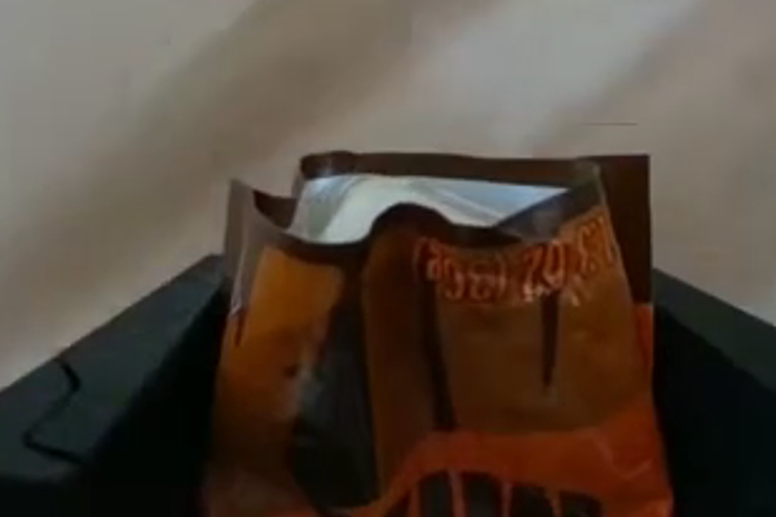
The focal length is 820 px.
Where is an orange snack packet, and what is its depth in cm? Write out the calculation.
Position in the image: (438, 400)
Edge pixels: (217, 368), (651, 368)
Span in the image = 651 - 217 = 434 px
Physical span ≈ 4.4 cm
Distance from the camera = focal length × physical span / span in the image = 820 × 4.4 / 434 = 8.3 cm
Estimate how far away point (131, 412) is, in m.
0.07
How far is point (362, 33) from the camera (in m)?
0.13
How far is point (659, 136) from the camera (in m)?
0.13
